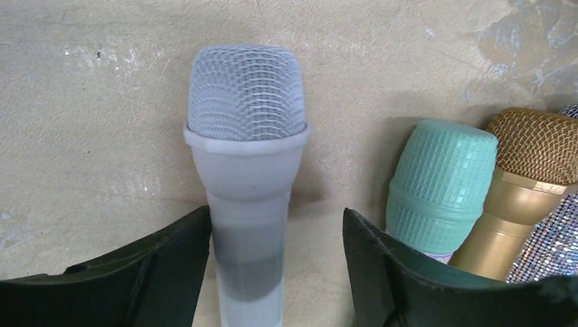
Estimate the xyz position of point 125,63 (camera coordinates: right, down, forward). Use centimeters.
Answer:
(-7.1, -4.3, 12.3)

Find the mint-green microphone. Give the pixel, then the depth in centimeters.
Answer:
[442, 184], 13.1 centimeters

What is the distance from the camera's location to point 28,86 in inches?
4.64

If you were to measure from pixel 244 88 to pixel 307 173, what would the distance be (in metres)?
0.067

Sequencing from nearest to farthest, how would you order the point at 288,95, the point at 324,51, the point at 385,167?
1. the point at 288,95
2. the point at 324,51
3. the point at 385,167

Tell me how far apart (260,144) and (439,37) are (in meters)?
0.113

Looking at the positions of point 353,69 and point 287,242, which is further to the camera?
point 287,242

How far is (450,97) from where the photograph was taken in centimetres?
16.2

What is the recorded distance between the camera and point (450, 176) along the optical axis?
0.428 ft

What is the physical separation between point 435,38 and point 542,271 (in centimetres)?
21.1

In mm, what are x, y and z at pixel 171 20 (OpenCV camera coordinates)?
(-51, -61, 121)

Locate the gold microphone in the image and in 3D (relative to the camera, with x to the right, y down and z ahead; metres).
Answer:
(535,146), at (0.112, -0.009, 0.134)

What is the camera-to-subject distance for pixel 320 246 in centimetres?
17.6

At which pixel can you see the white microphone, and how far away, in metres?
(247,170), 0.111 metres

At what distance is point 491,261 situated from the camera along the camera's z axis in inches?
6.35

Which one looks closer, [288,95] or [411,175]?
[288,95]

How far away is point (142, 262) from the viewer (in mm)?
78

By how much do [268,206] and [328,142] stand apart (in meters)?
0.052

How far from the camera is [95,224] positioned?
14.2 centimetres

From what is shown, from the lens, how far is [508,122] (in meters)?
0.140
